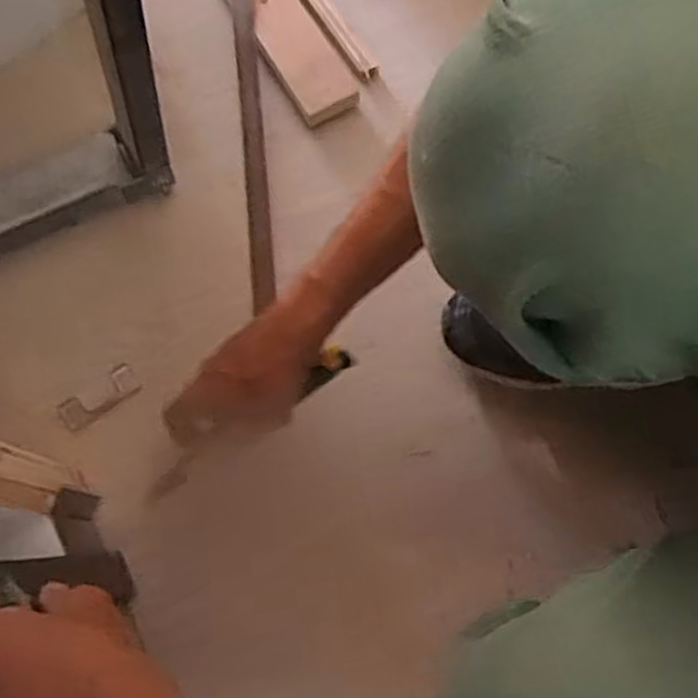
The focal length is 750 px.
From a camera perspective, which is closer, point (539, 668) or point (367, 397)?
point (539, 668)

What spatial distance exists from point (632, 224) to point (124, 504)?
1.627ft

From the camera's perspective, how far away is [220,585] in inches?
21.67

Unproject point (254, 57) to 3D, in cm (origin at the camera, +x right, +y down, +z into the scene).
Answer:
(-8.5, -26.4, 67.6)

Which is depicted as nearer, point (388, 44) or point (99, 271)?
point (99, 271)

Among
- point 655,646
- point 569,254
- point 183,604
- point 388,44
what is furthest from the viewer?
point 388,44

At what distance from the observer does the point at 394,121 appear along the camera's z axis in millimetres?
652

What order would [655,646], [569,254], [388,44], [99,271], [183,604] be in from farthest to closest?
[388,44] → [99,271] → [183,604] → [655,646] → [569,254]

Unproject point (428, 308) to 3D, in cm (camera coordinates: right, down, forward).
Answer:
(6.2, -3.2, 58.0)

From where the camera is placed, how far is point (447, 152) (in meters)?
0.202

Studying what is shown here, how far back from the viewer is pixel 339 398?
0.584 metres

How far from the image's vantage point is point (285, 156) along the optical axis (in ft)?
2.205

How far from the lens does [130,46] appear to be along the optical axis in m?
0.486

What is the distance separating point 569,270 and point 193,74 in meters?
0.603

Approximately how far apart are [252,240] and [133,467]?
8.31 inches

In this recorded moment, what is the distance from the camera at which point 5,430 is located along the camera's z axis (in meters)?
0.590

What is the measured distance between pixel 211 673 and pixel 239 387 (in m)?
0.212

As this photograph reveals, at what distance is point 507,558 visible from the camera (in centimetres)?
56.2

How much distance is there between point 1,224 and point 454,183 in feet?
1.695

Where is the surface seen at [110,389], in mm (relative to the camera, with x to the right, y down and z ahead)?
(-194, 33, 607)

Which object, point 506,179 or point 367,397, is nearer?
point 506,179

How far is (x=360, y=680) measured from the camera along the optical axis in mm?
535
